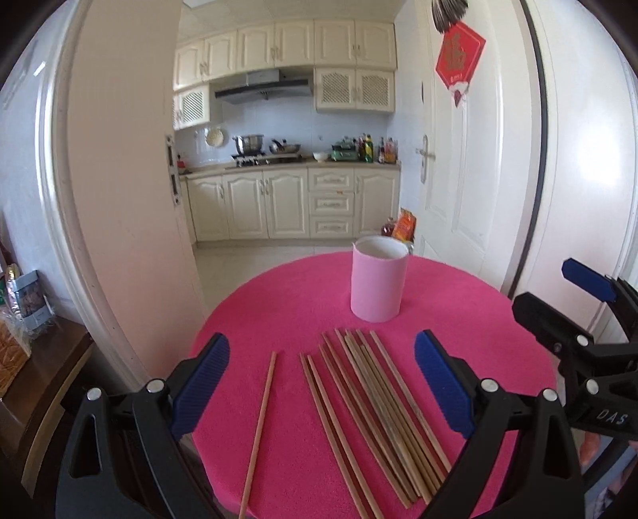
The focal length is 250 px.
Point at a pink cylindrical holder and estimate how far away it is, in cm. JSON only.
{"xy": [373, 296], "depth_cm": 34.2}
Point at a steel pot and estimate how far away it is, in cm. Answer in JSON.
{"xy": [249, 145], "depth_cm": 211.6}
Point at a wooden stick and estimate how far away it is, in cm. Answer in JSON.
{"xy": [273, 357], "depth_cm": 29.4}
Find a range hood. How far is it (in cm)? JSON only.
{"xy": [264, 85], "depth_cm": 174.3}
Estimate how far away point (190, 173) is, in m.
2.051
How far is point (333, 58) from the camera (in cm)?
161.9
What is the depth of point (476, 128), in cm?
57.6
